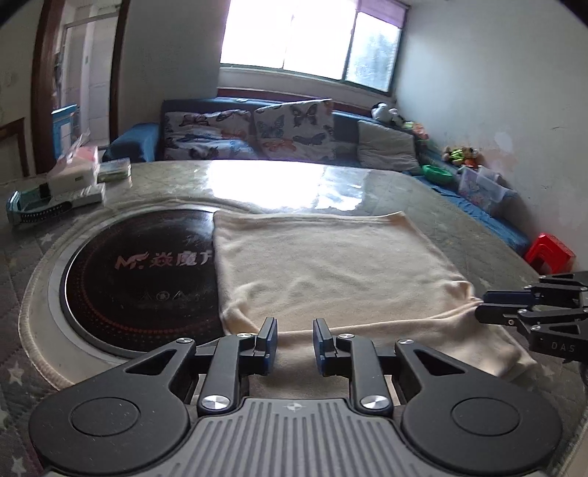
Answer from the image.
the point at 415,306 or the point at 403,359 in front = point at 403,359
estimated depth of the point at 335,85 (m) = 2.51
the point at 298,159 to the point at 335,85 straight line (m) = 1.39
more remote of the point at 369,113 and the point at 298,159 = point at 369,113
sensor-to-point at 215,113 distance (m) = 1.69
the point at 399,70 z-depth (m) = 2.58
